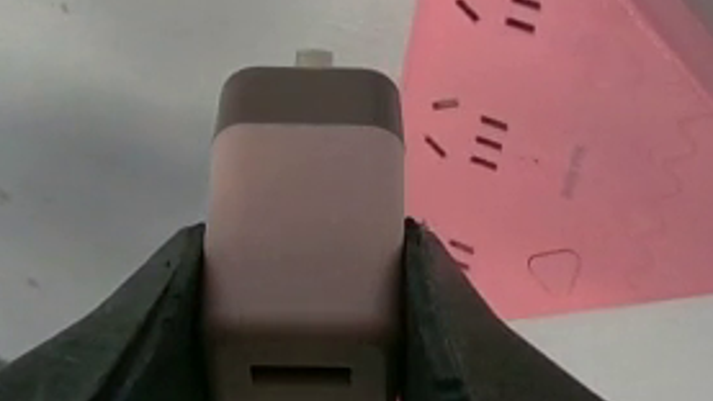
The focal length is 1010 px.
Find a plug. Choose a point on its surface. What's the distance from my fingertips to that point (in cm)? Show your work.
Where the fingertips would meet: pixel (305, 254), depth ≈ 14.9 cm
Plug: pixel (305, 263), depth ≈ 12.9 cm
Ahead = object depth - fingertip depth = 12.9 - 14.9 = -2.0 cm
Right of the fingertips ≈ 0.1 cm
Down from the fingertips ≈ -0.1 cm
Distance = √(ahead² + right² + down²) = √((-2.0)² + 0.1² + (-0.1)²) = 2.0 cm
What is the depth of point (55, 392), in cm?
8.3
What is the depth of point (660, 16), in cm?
24.7
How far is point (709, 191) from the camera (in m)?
0.253
